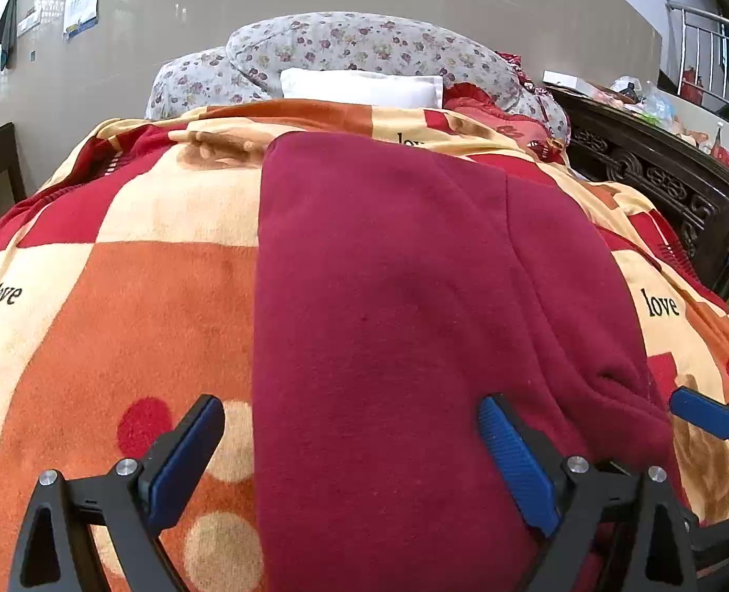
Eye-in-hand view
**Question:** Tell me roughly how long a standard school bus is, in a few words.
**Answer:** About 10 to 12 metres

**Question:** From where this photo was taken, how far away is the spot at column 486, row 444? Use cm. Leave out the unit.
**Answer:** 9.3

**Question:** For this photo, is the maroon garment @ column 406, row 346 or the spot at column 567, row 171 closer to the camera?
**Answer:** maroon garment @ column 406, row 346

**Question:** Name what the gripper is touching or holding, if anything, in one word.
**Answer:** Fabric

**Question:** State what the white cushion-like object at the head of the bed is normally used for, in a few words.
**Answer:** Resting the head

**Question:** Looking at this photo, what's the depth of the spot at column 595, row 268? Use cm. Leave out the unit.
**Answer:** 12.2

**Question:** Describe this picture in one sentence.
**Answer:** A robot gripper with blue pads is at a dark red piece of fabric on a bed with a colorful patterned blanket, with pillows and a dark carved piece of furniture behind.

**Question:** Is distance camera to the spot at column 486, row 198 smaller than 6.8cm? Answer yes or no.
**Answer:** No.

